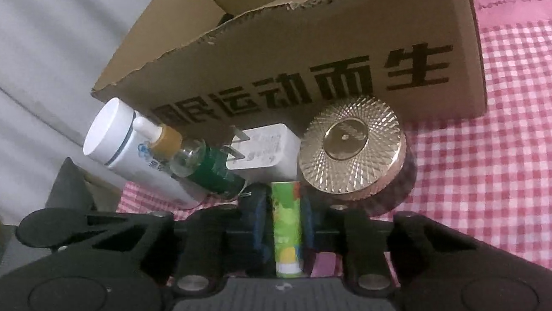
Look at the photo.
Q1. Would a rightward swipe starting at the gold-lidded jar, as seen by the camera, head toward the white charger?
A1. no

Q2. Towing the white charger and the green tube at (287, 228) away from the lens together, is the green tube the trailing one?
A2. yes

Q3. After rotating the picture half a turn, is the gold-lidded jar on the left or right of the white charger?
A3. left

